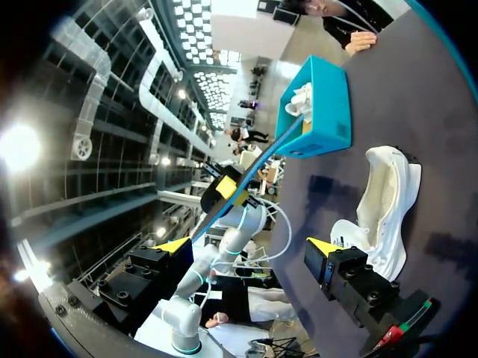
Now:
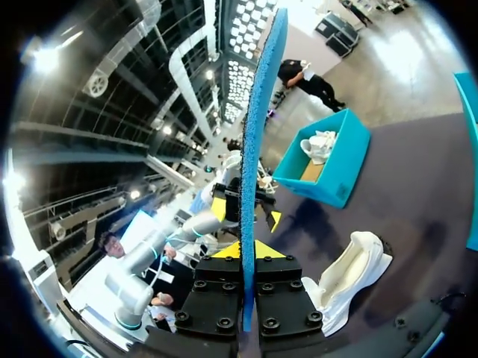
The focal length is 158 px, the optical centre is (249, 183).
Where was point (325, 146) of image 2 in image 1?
[307, 99]
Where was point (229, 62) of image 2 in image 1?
[195, 75]
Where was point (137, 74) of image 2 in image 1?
[114, 122]
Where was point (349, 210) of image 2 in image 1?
[357, 145]
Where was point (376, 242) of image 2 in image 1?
[395, 152]
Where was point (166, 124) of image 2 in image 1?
[163, 156]
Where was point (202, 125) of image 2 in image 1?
[196, 143]
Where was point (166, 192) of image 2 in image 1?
[190, 218]
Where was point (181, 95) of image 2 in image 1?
[164, 124]
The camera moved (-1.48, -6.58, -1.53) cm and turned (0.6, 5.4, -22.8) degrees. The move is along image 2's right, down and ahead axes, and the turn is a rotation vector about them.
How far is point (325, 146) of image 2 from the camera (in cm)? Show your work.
In image 1: (307, 99)
Lens distortion: too large to triangulate
Depth by eye ≈ 53.2 cm
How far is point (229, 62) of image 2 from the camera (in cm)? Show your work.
In image 1: (195, 75)
Lens distortion: too large to triangulate
Depth by eye ≈ 560.2 cm
